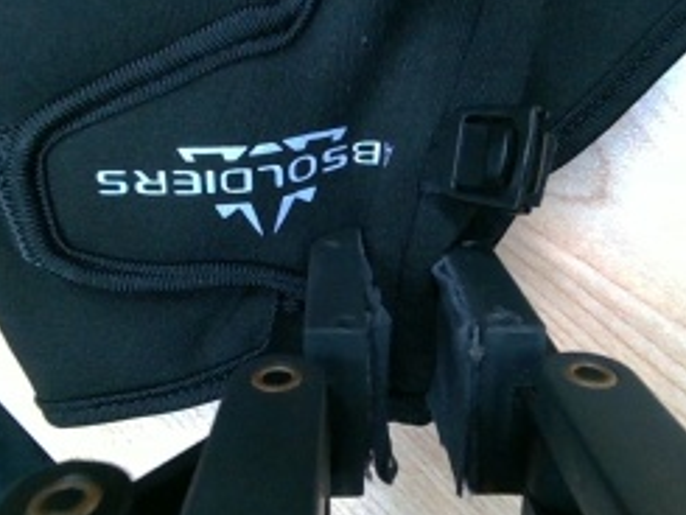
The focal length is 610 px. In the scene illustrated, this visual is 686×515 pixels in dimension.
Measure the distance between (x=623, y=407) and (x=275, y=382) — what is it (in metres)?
0.037

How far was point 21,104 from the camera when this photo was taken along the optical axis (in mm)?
75

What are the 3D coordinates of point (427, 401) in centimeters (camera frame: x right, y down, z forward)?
(1.2, 2.1, 9.1)

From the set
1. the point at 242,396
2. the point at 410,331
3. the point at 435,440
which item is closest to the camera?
the point at 242,396

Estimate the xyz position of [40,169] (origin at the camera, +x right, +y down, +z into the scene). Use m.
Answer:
(-0.038, -0.011, 0.077)

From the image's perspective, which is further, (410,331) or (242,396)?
(410,331)

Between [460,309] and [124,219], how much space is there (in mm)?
45

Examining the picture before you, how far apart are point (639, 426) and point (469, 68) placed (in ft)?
0.150

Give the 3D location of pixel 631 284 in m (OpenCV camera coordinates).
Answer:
(0.051, 0.005, 0.107)

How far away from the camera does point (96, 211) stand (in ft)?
0.259

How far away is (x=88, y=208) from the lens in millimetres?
79

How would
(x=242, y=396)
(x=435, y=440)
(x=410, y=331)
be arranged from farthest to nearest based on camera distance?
1. (x=435, y=440)
2. (x=410, y=331)
3. (x=242, y=396)

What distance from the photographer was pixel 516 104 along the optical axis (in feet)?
0.253

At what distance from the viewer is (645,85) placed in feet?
0.260

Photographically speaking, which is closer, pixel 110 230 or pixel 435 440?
pixel 110 230

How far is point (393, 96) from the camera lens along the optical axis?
0.079 metres

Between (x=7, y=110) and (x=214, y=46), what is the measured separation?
0.028m

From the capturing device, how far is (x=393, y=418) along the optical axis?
0.316 ft

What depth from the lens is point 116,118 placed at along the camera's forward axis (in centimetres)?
7.4

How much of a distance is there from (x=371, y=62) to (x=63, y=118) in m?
0.039

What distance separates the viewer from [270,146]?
0.077 m

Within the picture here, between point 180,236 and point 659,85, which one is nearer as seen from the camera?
point 180,236

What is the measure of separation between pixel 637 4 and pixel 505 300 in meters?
0.042
